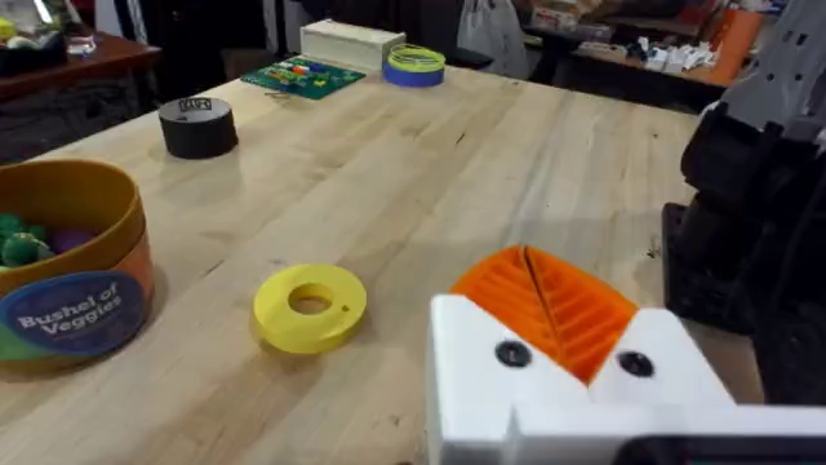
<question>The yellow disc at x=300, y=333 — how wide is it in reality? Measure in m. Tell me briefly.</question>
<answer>I'd estimate 0.085 metres.</answer>
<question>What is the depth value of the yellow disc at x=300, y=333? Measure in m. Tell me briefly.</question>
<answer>That's 0.345 metres.</answer>
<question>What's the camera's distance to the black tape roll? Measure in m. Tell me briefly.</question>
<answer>Looks like 0.572 metres.</answer>
